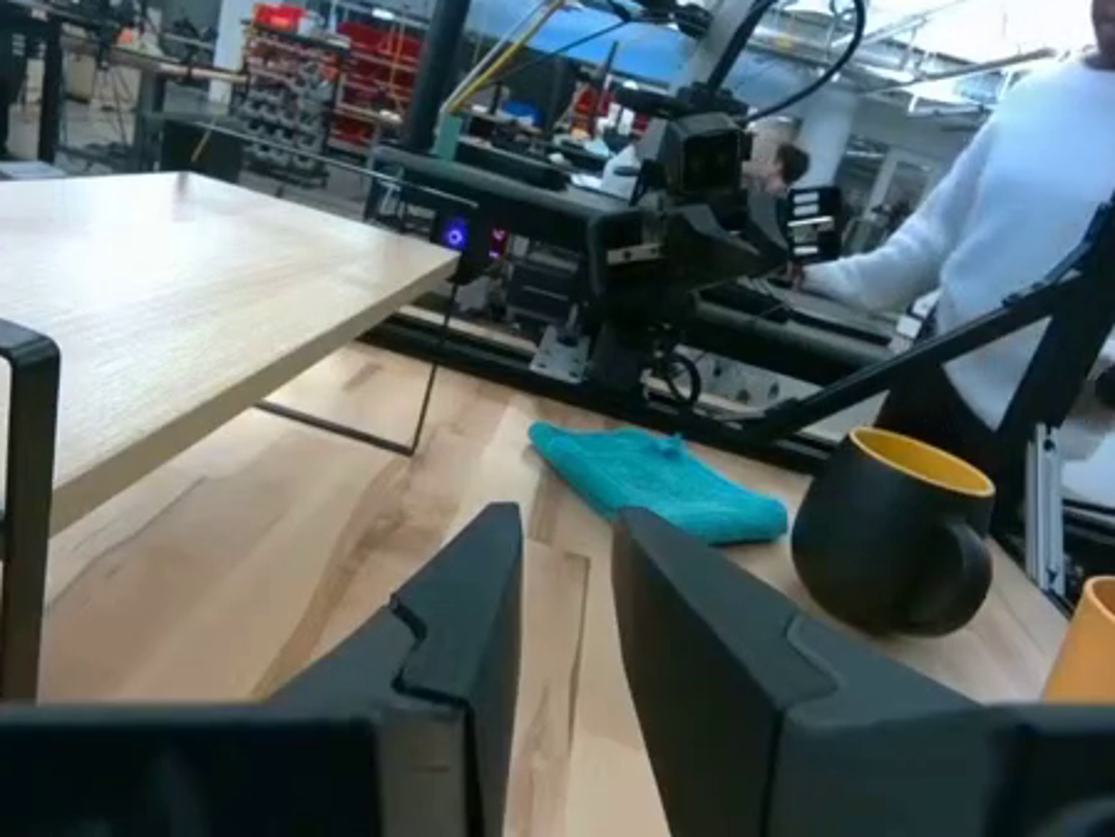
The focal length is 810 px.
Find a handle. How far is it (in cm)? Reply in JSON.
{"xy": [949, 592], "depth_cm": 46.2}
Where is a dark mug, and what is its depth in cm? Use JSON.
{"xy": [895, 515], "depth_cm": 47.4}
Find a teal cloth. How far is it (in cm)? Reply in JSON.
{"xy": [629, 468], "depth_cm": 60.6}
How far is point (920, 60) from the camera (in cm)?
410.3
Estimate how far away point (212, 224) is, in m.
0.433
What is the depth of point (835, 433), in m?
0.821
